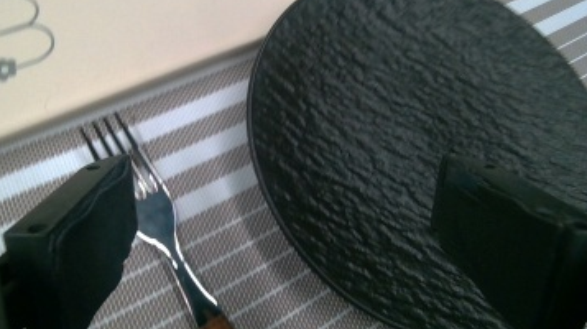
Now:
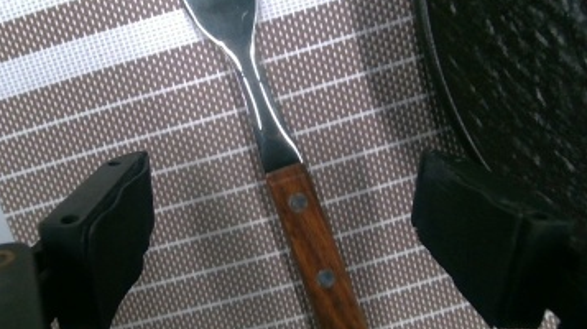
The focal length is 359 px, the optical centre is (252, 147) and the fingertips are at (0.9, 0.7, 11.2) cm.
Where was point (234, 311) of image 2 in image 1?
out of view
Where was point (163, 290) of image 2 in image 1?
out of view
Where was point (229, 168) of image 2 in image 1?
out of view
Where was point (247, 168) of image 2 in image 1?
[185, 328]
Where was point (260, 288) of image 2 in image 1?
out of view
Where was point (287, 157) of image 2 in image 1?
[212, 311]
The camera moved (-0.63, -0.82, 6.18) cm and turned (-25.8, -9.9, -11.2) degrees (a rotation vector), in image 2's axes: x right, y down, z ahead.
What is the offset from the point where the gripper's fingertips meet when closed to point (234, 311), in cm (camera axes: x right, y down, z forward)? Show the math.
Match in image 1: out of view, so can't triangulate
Depth ≈ 13.2 cm
Right of the camera = (x - centre x) × depth / focal length = (234 - 252) × 13.2 / 359 = -0.7 cm
Down from the camera = (y - centre y) × depth / focal length = (311 - 147) × 13.2 / 359 = 6.0 cm
From the fingertips = (right, down, depth) - fingertips = (-0.7, 6.0, 13.2) - (0.9, 0.7, 11.2) = (-1.6, 5.3, 2.0) cm
Between the fingers? no
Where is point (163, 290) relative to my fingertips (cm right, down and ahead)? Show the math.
Match in image 1: out of view, so can't triangulate
Depth ≈ 13.0 cm
Right of the camera = (x - centre x) × depth / focal length = (163 - 252) × 13.0 / 359 = -3.2 cm
Down from the camera = (y - centre y) × depth / focal length = (290 - 147) × 13.0 / 359 = 5.2 cm
From the fingertips = (right, down, depth) - fingertips = (-3.2, 5.2, 13.0) - (0.9, 0.7, 11.2) = (-4.1, 4.5, 1.8) cm
Between the fingers? no
